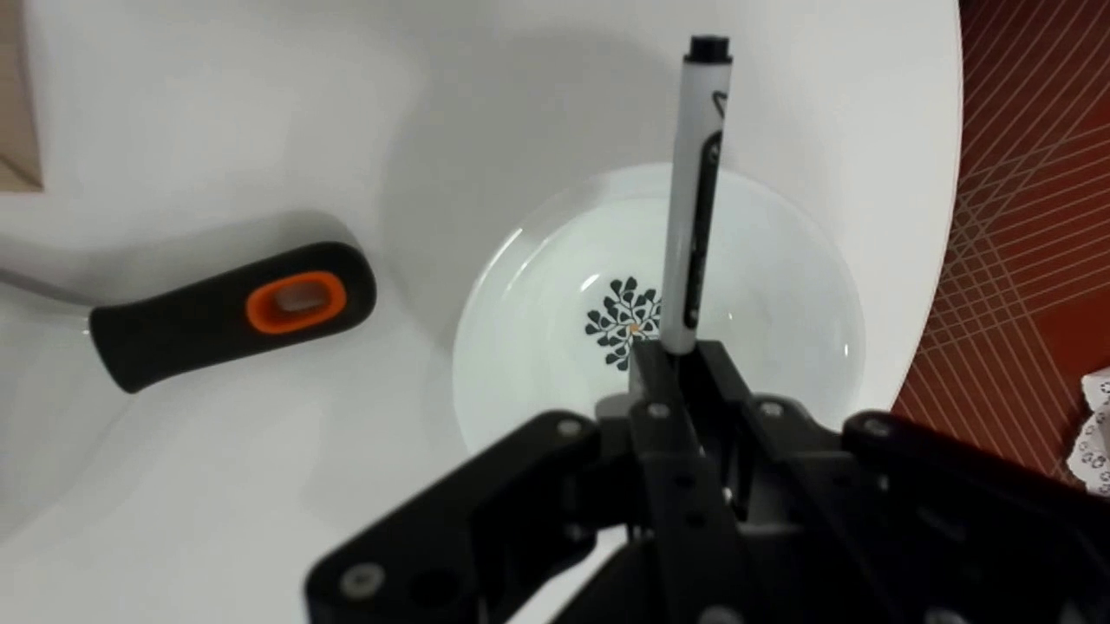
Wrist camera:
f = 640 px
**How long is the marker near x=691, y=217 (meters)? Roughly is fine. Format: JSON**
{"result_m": 0.08}

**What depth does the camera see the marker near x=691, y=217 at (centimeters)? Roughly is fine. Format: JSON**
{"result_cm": 15}

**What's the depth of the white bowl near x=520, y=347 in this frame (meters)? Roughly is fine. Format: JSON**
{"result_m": 0.27}

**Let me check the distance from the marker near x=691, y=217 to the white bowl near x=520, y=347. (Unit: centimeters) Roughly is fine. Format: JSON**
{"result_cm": 13}

